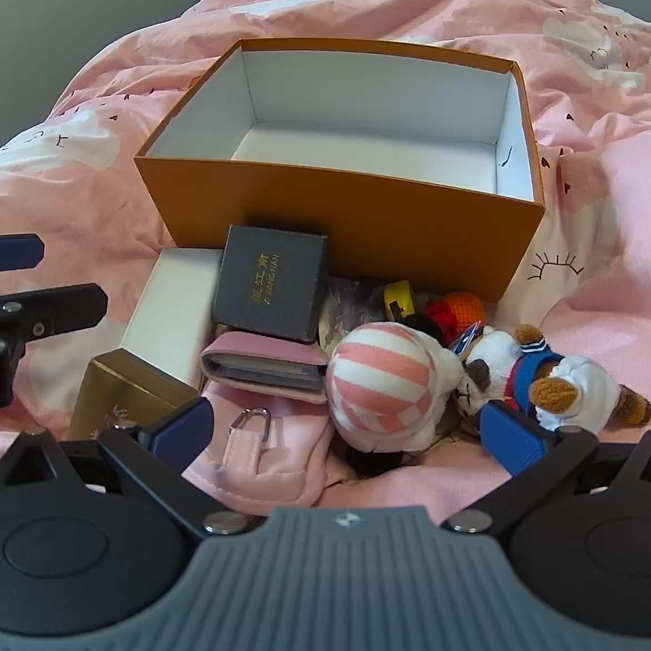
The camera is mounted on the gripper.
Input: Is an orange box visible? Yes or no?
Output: yes
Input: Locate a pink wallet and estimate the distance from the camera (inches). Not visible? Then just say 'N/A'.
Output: (267,368), 8.8 inches
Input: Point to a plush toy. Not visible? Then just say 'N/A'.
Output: (412,379)
